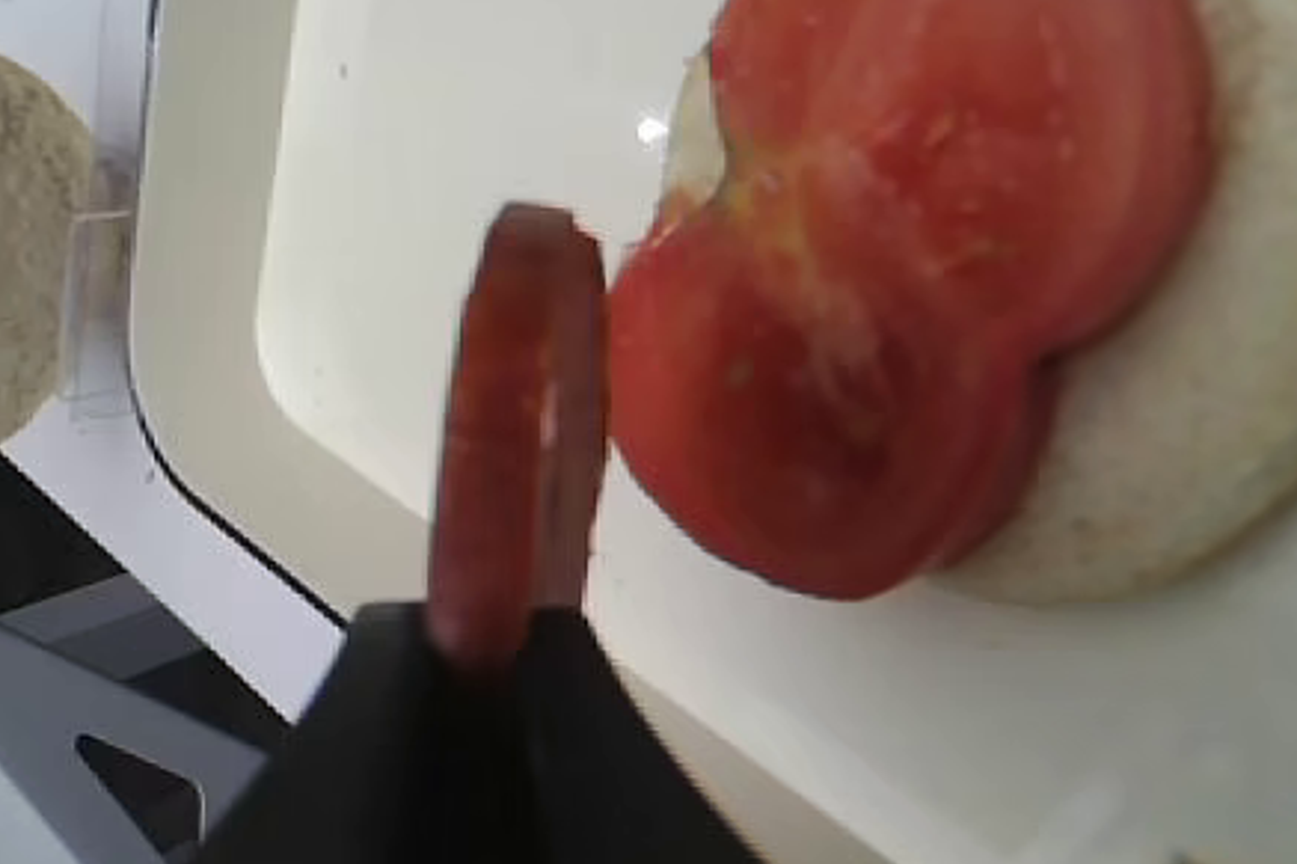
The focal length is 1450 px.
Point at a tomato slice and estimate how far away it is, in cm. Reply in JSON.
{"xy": [960, 60], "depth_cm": 15.3}
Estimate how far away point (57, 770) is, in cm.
41.0
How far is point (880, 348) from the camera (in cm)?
16.4
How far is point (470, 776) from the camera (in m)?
0.106
